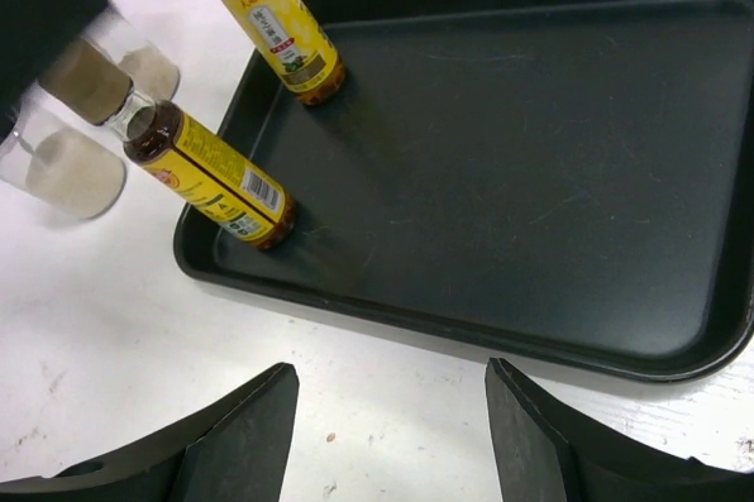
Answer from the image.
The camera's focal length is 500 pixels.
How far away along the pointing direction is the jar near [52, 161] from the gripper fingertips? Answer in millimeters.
I'd say 249 millimeters.
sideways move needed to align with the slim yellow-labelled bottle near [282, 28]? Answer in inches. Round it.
For the slim yellow-labelled bottle near [282, 28]: 3 inches left.
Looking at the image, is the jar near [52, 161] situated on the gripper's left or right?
Confirmed: left.
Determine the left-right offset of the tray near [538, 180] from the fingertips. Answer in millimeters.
Close to 79 millimeters right.
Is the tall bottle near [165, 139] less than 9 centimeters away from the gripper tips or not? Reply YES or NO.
NO
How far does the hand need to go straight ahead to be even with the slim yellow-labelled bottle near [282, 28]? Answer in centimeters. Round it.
Around 25 centimeters forward.
